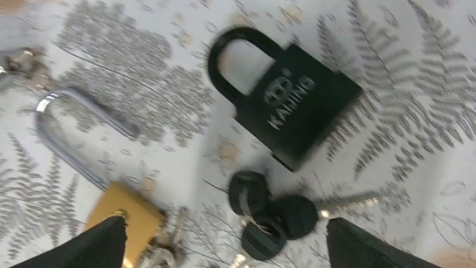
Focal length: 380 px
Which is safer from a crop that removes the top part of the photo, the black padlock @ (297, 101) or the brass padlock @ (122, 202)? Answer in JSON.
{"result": "the brass padlock"}
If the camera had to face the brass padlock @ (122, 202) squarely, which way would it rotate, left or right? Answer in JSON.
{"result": "left"}
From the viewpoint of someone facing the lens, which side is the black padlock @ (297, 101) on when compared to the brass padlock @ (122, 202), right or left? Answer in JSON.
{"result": "left"}
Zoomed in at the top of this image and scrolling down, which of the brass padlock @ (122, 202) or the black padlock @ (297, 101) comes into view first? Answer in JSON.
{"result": "the black padlock"}
